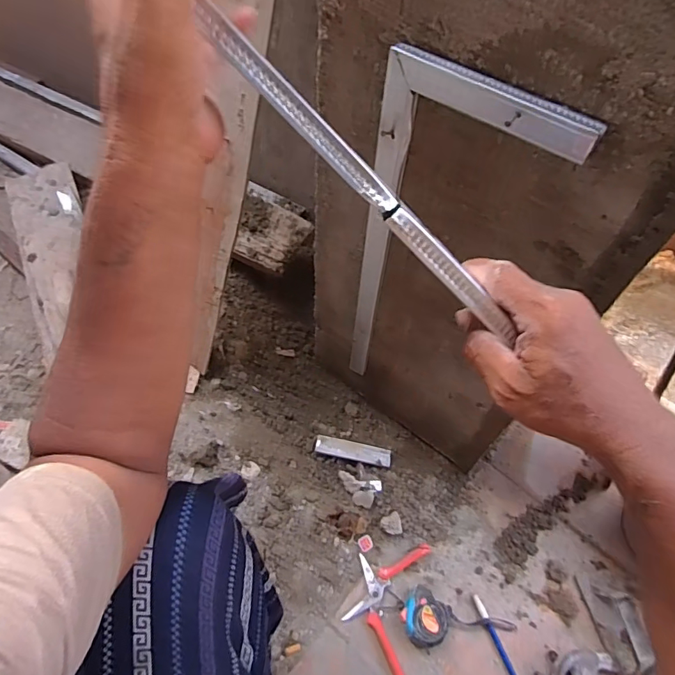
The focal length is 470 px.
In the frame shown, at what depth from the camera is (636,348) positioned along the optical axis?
1111 millimetres

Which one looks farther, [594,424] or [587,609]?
[587,609]

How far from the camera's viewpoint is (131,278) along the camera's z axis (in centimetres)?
29.1

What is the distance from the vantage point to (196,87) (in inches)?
10.15

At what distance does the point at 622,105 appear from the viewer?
0.336 meters

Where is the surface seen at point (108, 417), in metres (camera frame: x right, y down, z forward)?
(-0.157, 0.055, 0.327)

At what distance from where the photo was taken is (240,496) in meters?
0.536

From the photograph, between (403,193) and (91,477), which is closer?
(91,477)

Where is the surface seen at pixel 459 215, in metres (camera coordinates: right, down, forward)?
(0.126, -0.126, 0.490)

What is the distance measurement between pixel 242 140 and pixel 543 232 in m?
0.391

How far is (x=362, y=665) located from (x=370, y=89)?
2.546 ft

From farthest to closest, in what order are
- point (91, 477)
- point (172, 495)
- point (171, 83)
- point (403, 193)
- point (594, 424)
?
point (403, 193) > point (172, 495) > point (91, 477) > point (594, 424) > point (171, 83)

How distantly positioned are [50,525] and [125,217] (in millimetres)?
179

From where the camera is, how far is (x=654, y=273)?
1.125 metres

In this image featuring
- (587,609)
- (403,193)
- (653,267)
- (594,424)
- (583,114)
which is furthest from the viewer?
(653,267)

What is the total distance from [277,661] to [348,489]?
10.79 inches

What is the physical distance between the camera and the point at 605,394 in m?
0.275

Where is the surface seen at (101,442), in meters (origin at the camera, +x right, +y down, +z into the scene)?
(-0.165, 0.073, 0.332)

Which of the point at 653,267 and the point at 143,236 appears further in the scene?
the point at 653,267

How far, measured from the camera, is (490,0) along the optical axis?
341 mm

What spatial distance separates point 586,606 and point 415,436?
0.380 metres

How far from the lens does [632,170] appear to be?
36.1cm

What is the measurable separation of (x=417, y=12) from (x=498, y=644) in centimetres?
84.3
